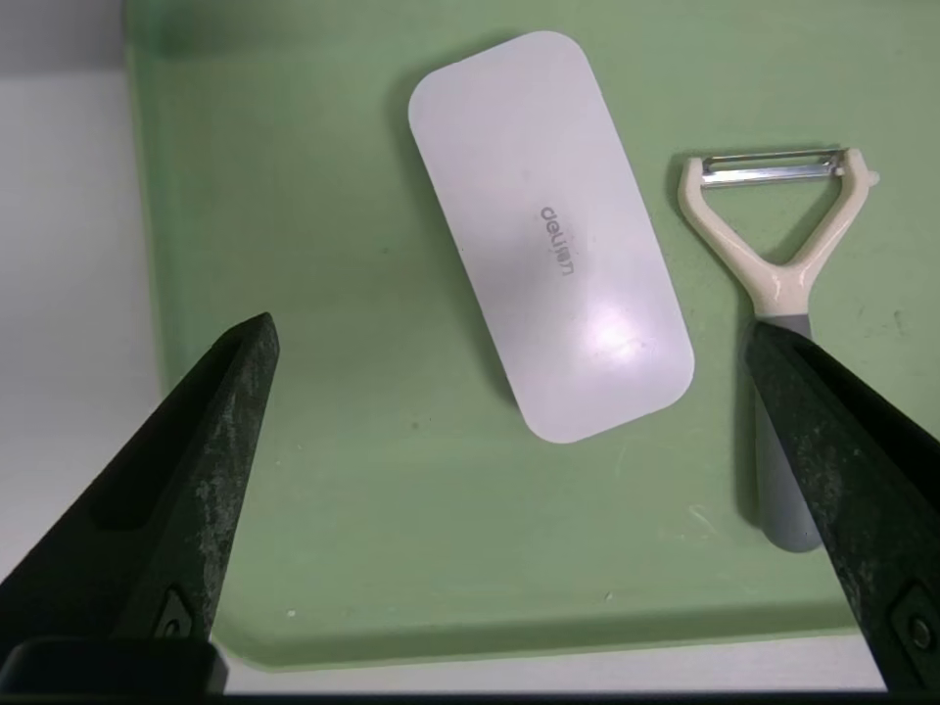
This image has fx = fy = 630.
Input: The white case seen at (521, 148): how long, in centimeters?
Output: 13.1 cm
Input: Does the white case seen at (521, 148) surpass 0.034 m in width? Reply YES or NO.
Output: YES
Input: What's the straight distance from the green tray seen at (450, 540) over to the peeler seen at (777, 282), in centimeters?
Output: 15.1 cm
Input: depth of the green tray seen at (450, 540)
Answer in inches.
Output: 9.5 in
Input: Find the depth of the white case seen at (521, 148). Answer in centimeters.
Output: 20.3 cm
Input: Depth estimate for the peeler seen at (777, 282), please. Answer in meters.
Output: 0.220 m
